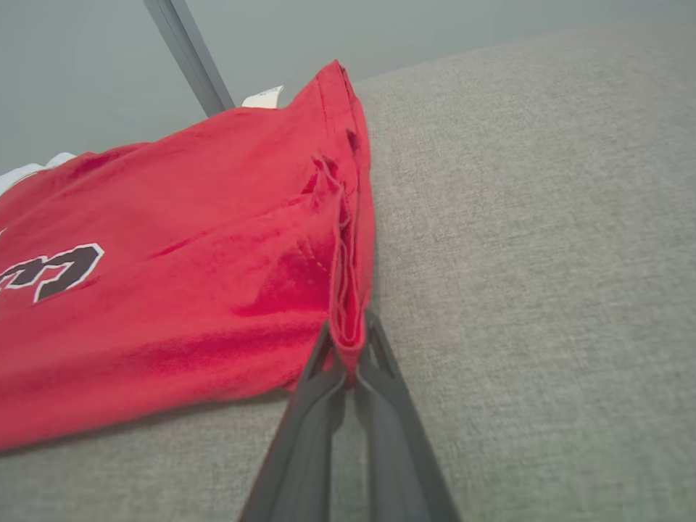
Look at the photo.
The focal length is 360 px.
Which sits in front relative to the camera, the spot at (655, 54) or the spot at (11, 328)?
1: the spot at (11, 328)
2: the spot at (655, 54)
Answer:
1
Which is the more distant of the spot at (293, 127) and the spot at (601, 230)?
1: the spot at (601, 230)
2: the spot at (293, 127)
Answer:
2
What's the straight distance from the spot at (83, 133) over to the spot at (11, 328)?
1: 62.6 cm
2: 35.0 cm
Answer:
1
